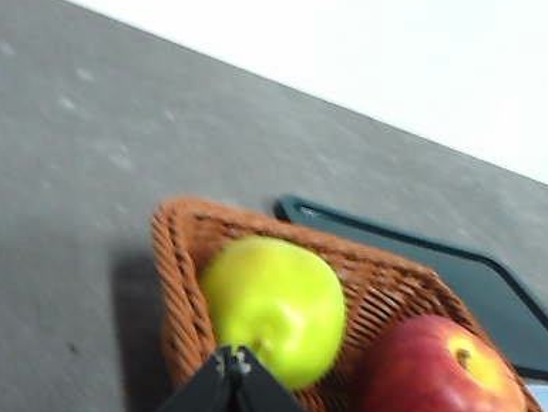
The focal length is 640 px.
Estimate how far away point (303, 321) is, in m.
0.269
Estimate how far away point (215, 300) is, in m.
0.277
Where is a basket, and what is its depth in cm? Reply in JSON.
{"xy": [180, 271], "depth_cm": 27.7}
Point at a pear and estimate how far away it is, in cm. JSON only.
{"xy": [276, 305], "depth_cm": 26.7}
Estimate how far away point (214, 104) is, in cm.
65.0
